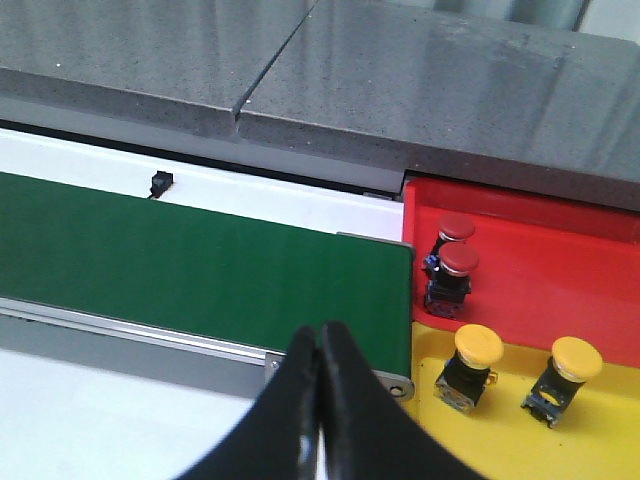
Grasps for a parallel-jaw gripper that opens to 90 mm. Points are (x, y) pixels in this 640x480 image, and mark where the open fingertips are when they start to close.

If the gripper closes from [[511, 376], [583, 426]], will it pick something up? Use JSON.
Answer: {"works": false, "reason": "slips"}

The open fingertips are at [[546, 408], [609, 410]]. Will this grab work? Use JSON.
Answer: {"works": false, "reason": "slips"}

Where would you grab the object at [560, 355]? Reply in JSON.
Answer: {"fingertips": [[528, 355], [597, 401]]}

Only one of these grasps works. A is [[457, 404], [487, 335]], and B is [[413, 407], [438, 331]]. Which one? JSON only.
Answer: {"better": "A", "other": "slips"}

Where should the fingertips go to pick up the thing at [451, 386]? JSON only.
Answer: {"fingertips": [[435, 347], [504, 383]]}

